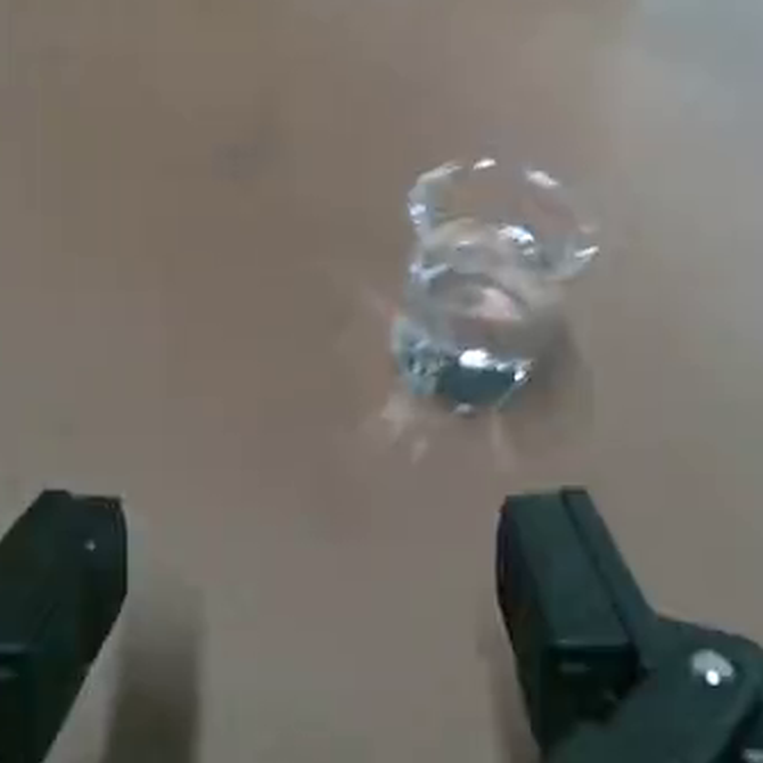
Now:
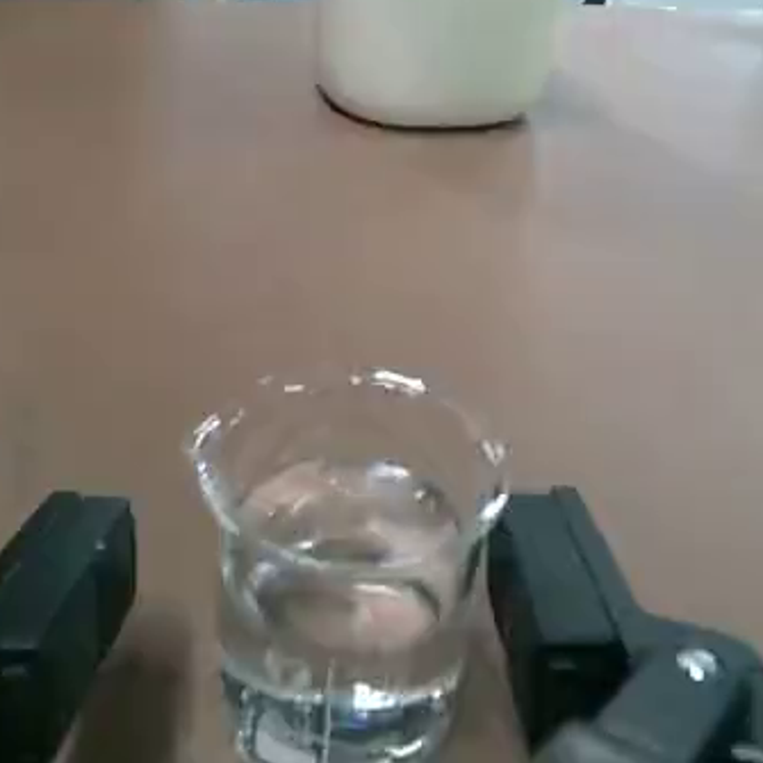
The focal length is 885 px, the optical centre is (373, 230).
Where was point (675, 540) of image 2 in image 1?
[686, 276]
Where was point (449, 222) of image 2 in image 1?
[562, 32]
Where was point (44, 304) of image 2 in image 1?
[258, 60]
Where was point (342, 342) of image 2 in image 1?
[474, 116]
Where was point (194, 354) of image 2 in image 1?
[368, 110]
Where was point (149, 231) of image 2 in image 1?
[328, 11]
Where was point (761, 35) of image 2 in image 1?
out of view
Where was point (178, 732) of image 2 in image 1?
[373, 325]
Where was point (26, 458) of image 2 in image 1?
[263, 165]
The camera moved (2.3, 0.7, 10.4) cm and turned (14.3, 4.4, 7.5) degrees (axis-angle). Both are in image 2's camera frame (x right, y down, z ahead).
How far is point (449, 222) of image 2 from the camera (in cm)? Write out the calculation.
Match in image 1: (562, 32)
Lens distortion: small
Corrected for the turn = (562, 32) rotated by (-14.3, -4.4, -7.5) degrees = (476, 239)
Parallax in x = 476 - 449 = 27 px
Pixels from centre = 476 - 373 = 103 px
Depth = (focal length * move right - pixels from centre * move ahead) / parallax = (885 * 2.3 - 103 * 10.4) / 27 = (2035.5 - 1071.2) / 27 = 964.3 / 27 = 35.7 cm
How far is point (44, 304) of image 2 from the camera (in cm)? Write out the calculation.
Match in image 1: (258, 60)
Lens distortion: small
Corrected for the turn = (258, 60) rotated by (-14.3, -4.4, -7.5) degrees = (183, 303)
Parallax in x = 183 - 44 = 139 px
Pixels from centre = 183 - 373 = -190 px
Depth = (focal length * move right - pixels from centre * move ahead) / parallax = (885 * 2.3 - (-190) * 10.4) / 139 = (2035.5 - (-1976)) / 139 = 4011.5 / 139 = 28.9 cm
